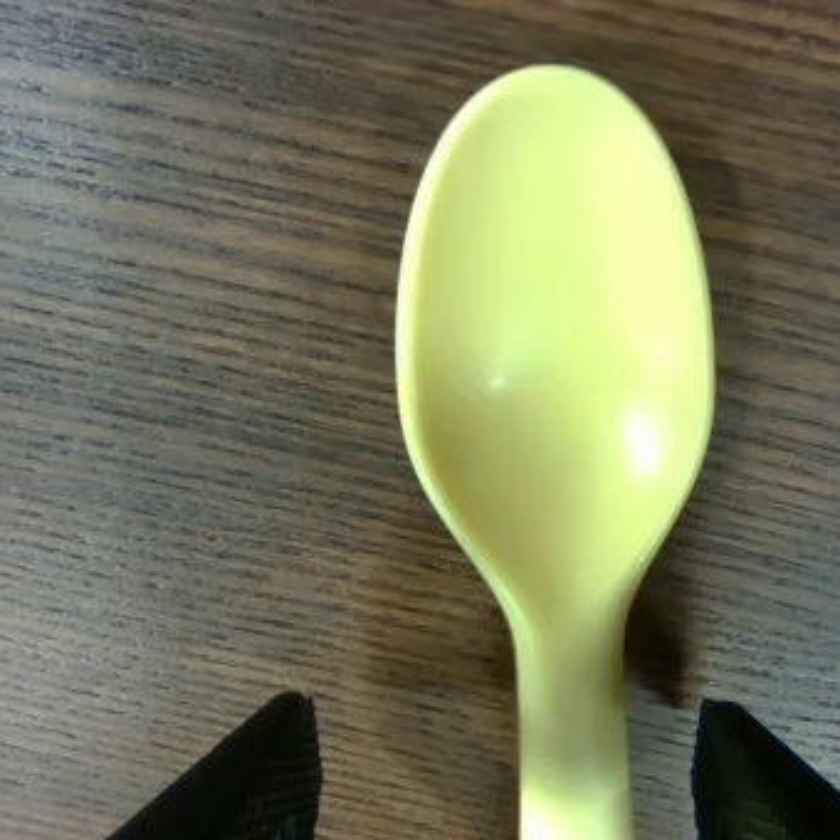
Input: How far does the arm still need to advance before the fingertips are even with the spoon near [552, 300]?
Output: About 1.0 cm.
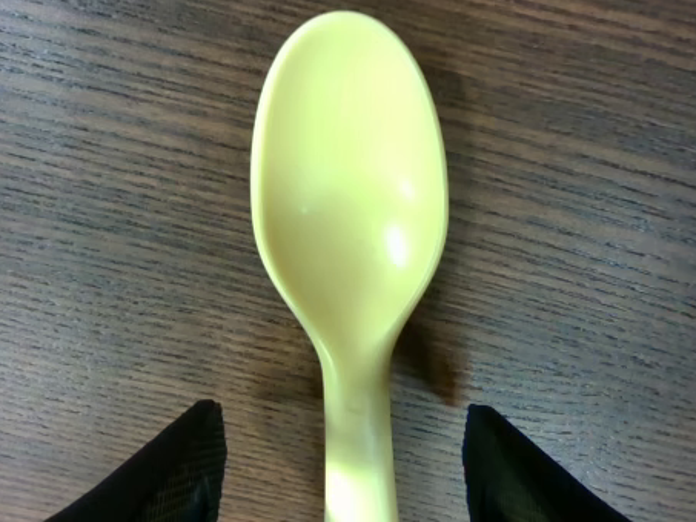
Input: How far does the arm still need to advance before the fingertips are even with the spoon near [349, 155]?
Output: About 1.0 cm.
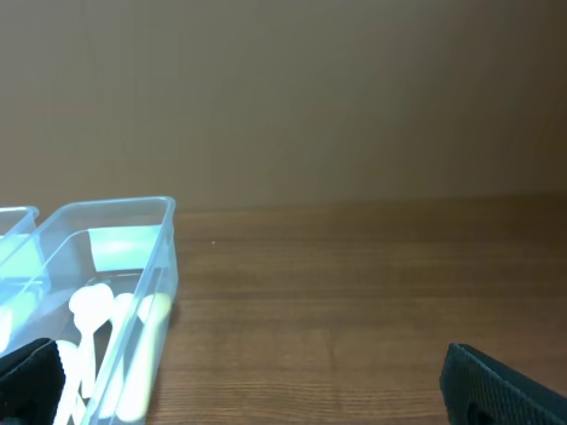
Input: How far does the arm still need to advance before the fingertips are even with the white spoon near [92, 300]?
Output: About 25.7 cm.
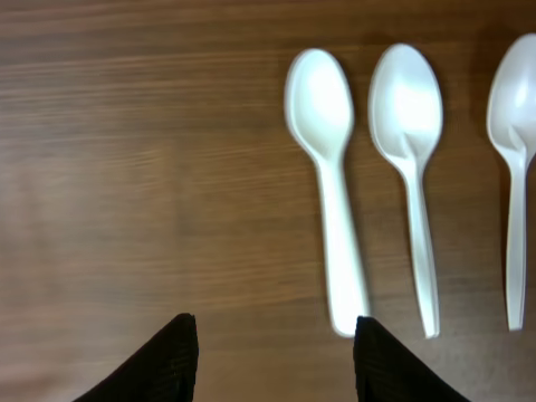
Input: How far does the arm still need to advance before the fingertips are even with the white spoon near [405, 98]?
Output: About 11.7 cm.
